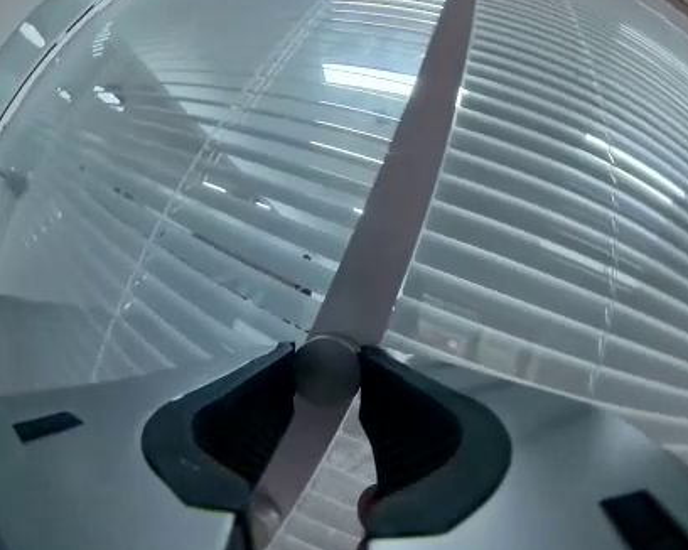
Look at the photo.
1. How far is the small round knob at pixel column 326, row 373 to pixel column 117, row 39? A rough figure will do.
65 centimetres.
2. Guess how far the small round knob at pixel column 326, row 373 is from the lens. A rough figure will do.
12 centimetres.
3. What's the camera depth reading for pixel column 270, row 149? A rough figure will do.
16 centimetres.
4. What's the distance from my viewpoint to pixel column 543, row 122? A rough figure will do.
14 centimetres.
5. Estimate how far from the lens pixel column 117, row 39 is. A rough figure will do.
24 centimetres.
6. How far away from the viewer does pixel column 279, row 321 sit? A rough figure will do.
14 centimetres.
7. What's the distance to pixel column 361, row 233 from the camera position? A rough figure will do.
13 centimetres.
